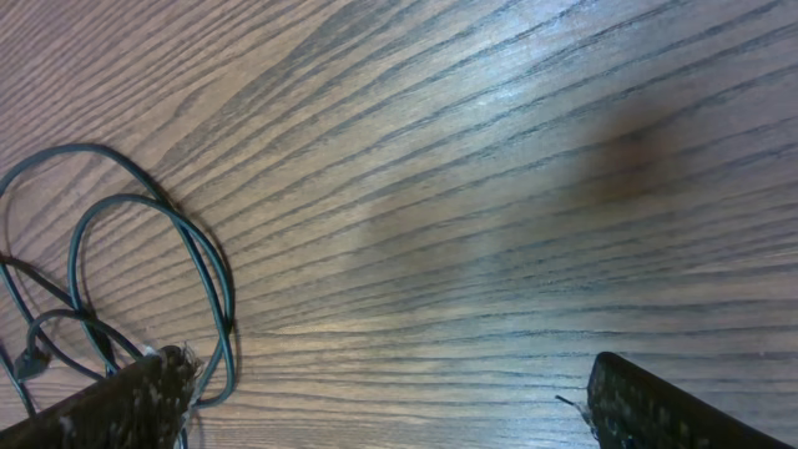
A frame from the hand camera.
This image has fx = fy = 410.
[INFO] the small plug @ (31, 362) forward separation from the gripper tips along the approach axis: 159 millimeters
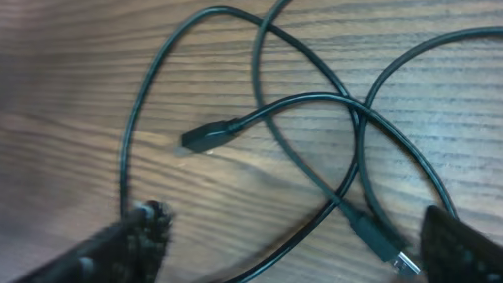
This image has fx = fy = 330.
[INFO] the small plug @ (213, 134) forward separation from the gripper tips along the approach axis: 91 millimeters
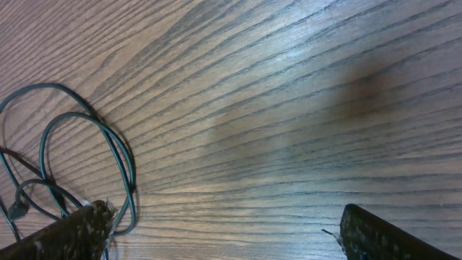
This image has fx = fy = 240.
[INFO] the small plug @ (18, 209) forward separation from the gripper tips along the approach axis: 158 millimeters
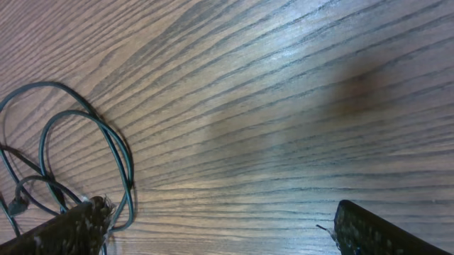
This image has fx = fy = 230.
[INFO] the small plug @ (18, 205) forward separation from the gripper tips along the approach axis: 159 millimeters
